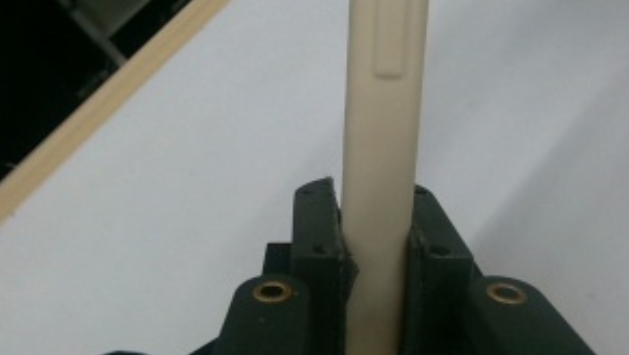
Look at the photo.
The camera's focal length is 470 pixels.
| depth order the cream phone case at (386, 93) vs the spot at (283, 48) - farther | spot at (283, 48) |
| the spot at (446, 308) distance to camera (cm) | 7.7 |
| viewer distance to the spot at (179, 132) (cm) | 31.1 |
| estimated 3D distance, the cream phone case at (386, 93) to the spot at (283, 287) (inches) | 1.4 |
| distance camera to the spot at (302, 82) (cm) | 28.8 |
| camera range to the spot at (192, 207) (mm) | 266 |
